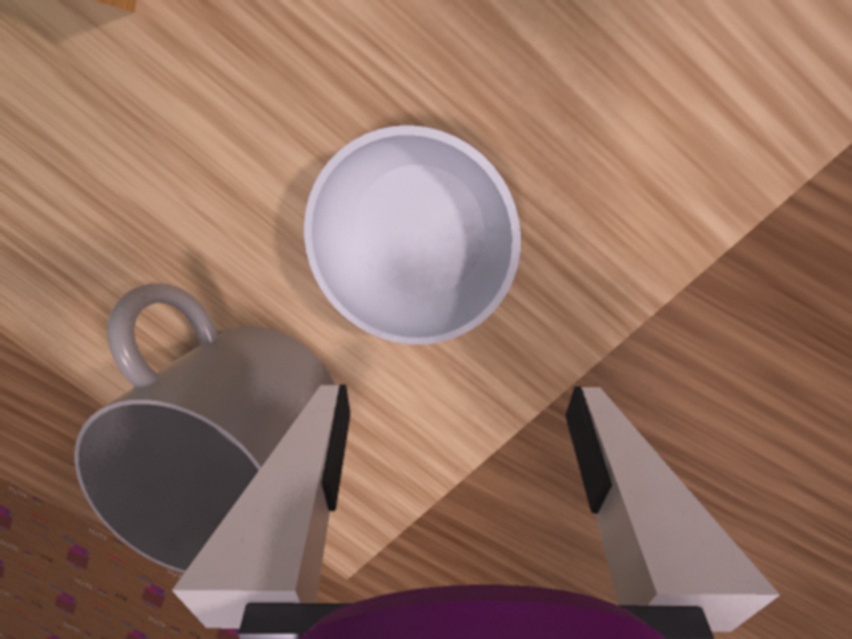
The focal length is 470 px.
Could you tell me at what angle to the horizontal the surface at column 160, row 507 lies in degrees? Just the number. 89
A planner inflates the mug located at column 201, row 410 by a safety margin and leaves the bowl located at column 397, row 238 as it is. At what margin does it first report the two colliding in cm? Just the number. 4.7
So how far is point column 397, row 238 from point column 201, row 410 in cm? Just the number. 11.4
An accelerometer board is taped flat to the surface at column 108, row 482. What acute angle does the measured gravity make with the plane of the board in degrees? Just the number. 1
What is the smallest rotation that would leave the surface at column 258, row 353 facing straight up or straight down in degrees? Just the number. 88
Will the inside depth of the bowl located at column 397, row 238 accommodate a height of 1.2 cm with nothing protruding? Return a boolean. true
